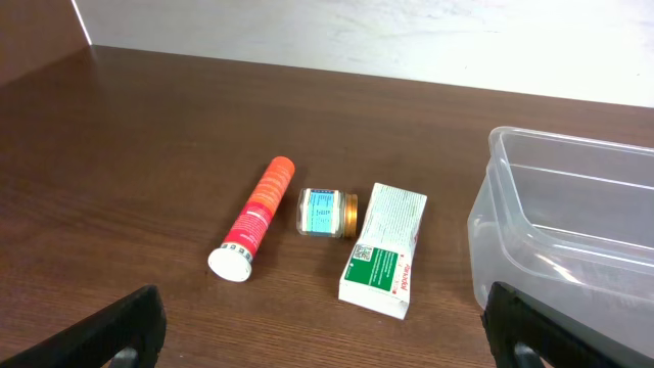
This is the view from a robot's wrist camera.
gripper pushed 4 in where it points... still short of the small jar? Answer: Yes
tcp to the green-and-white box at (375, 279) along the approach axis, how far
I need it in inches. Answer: 4.6 in
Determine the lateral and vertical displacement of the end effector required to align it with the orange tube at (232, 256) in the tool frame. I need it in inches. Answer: Left by 2.9 in, down by 3.5 in
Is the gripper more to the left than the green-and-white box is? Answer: Yes
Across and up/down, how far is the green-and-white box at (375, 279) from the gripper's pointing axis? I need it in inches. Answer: Right by 1.4 in, down by 3.8 in
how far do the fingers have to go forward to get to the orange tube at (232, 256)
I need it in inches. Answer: 5.2 in
